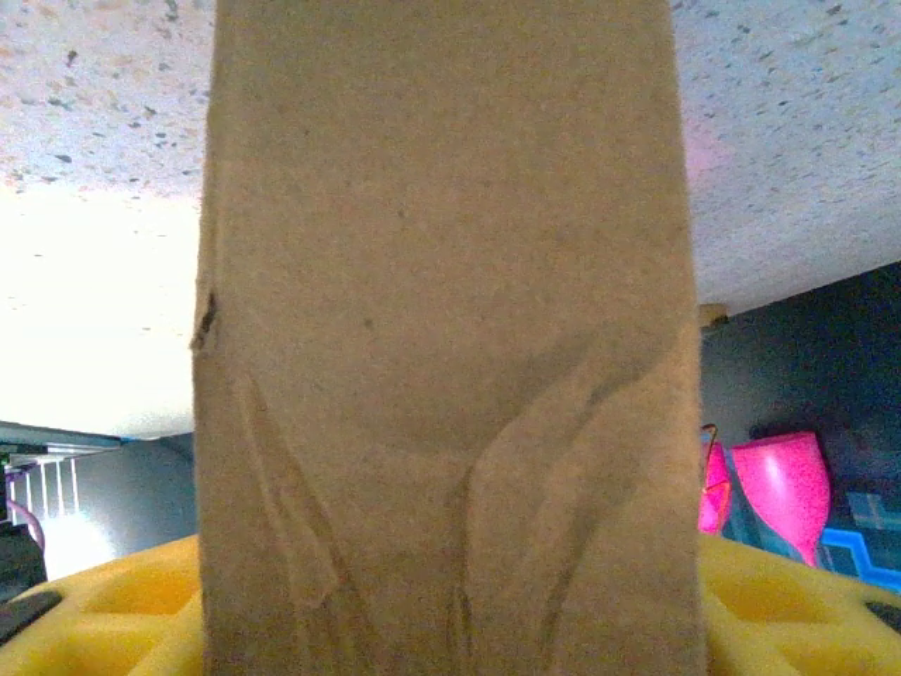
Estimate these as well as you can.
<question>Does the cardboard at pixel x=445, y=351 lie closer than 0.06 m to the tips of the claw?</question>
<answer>yep</answer>
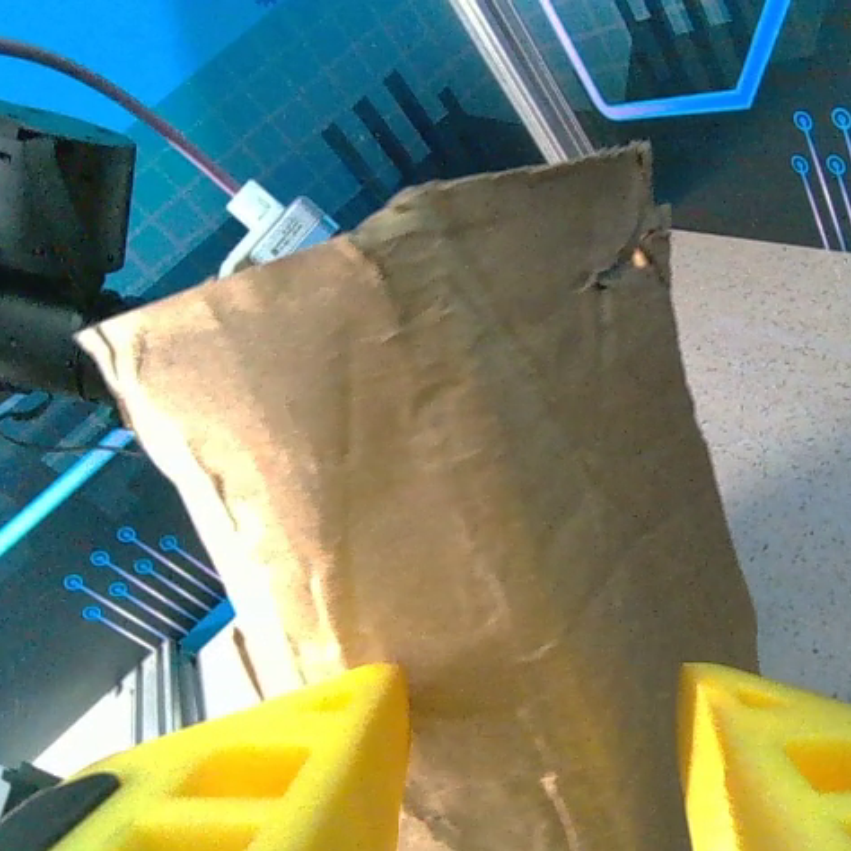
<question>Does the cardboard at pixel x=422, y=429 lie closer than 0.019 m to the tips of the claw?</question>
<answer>nope</answer>
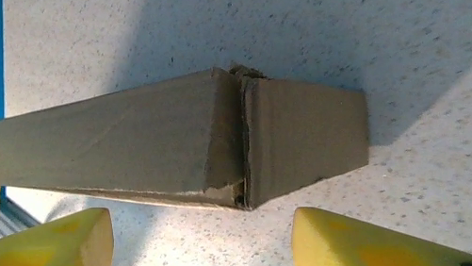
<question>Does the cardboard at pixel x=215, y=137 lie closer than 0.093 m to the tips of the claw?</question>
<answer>yep</answer>
